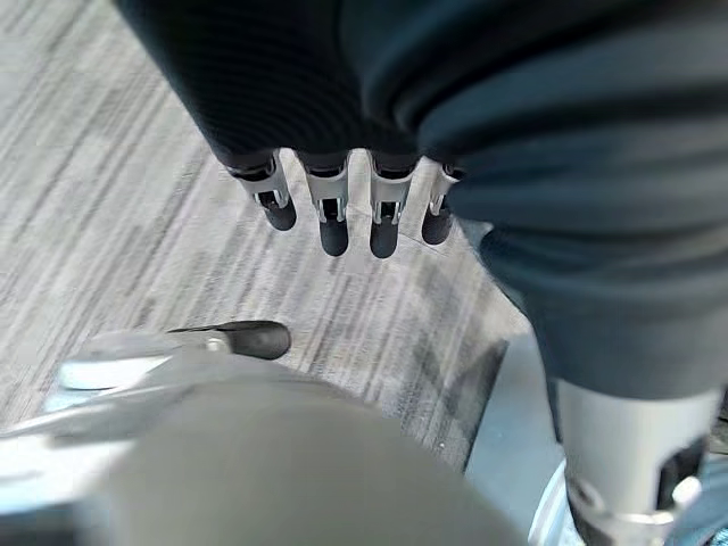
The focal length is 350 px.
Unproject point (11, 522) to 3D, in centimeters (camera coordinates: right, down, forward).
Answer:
(-9.9, 6.4, 9.5)

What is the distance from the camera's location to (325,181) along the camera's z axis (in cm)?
14.6

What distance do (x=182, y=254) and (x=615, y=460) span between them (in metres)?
0.541

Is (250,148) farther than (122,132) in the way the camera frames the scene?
No

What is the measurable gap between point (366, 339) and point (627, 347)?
48.3 cm

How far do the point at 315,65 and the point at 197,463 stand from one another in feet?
0.383

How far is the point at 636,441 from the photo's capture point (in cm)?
6.7

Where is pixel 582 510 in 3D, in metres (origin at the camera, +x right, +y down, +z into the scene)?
(0.049, 0.050, 0.082)

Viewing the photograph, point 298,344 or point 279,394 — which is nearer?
point 279,394

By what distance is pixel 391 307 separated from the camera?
0.549 metres

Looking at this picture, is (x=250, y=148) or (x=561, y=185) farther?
(x=250, y=148)

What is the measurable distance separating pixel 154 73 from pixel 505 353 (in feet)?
2.275

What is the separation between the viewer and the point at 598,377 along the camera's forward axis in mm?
64

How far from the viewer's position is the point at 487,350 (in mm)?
576

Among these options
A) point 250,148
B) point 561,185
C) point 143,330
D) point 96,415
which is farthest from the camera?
point 143,330

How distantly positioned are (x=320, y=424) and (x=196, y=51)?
0.433 ft

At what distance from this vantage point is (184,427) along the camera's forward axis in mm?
129

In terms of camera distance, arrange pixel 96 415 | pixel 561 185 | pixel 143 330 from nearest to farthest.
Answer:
pixel 561 185 < pixel 96 415 < pixel 143 330

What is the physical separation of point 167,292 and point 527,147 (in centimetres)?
53.6

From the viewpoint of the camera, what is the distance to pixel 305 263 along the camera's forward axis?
0.530m

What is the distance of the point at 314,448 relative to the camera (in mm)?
135

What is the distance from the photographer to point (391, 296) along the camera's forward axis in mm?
551

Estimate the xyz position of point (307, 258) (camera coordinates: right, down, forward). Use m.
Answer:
(-0.095, -0.050, 0.532)
